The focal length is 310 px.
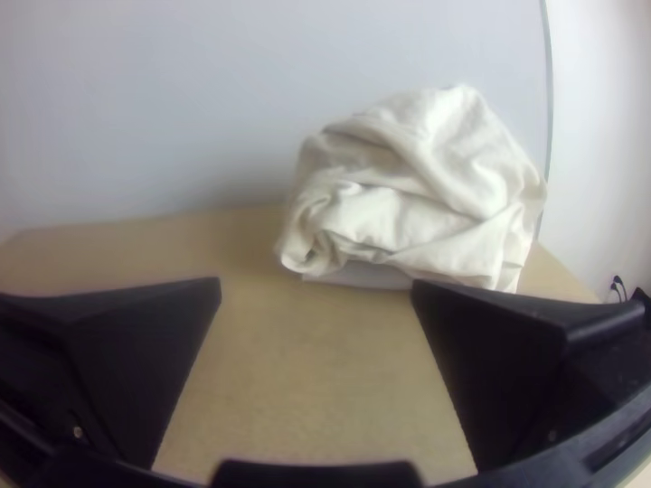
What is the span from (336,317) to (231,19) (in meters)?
0.607

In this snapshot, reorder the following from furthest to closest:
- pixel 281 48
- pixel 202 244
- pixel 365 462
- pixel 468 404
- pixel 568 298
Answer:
pixel 281 48, pixel 202 244, pixel 568 298, pixel 365 462, pixel 468 404

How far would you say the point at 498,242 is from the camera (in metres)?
0.208

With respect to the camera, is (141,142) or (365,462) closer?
(365,462)

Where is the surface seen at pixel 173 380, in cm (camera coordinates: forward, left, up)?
(7.3, 4.1, -3.9)

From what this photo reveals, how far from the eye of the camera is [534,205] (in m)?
0.231

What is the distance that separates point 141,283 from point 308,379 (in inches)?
10.88

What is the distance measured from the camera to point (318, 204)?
0.238 meters

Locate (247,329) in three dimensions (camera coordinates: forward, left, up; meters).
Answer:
(0.288, 0.075, -0.084)

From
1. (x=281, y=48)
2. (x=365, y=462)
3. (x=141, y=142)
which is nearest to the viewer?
(x=365, y=462)

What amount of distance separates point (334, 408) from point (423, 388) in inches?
2.64

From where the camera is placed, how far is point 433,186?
214mm

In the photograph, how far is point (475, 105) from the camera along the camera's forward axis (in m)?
0.243

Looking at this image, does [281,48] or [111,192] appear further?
[111,192]

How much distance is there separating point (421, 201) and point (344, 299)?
137 millimetres

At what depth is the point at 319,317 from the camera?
295 mm

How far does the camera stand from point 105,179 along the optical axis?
0.664 metres

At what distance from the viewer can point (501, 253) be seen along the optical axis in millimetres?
212

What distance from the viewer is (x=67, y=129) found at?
587 millimetres

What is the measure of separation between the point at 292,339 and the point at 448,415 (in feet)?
0.490

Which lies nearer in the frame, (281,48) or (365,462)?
(365,462)

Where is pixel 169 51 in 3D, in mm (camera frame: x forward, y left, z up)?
(522, 345, 412)

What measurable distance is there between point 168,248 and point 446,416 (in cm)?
44.4
